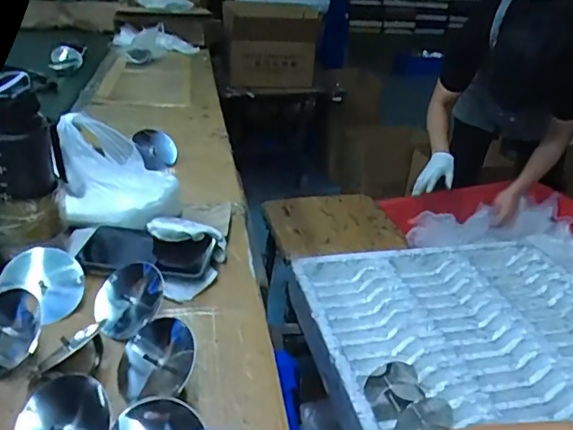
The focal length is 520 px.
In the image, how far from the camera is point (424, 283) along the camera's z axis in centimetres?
101.6

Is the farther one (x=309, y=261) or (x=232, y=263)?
(x=309, y=261)

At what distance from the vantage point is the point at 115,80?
1.501 m

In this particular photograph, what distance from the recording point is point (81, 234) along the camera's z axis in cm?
68.8

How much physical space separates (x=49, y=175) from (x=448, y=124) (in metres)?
1.323

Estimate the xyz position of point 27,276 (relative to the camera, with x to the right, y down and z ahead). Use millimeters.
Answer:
(-263, 62, 529)

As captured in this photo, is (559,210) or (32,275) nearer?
(32,275)

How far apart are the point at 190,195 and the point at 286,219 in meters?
0.272

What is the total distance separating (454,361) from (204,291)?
1.406ft

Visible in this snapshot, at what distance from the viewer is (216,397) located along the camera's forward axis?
0.482 m

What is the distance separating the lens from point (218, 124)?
119.2cm

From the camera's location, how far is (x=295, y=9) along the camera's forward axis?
2246mm

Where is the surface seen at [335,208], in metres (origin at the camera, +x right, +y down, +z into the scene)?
(0.120, -0.015, 1.266)

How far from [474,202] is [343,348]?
0.880 m

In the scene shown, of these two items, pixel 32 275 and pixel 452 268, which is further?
pixel 452 268

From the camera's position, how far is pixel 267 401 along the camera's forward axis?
485 mm

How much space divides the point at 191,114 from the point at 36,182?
710 millimetres

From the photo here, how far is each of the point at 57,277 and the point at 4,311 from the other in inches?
2.57

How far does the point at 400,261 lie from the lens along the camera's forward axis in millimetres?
1048

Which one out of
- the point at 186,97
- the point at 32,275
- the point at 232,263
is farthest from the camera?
the point at 186,97

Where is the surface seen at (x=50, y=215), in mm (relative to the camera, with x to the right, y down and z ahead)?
(-280, 0, 615)

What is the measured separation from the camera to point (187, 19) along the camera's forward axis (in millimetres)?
2018

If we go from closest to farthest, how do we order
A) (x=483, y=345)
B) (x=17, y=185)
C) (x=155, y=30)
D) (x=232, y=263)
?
(x=17, y=185), (x=232, y=263), (x=483, y=345), (x=155, y=30)
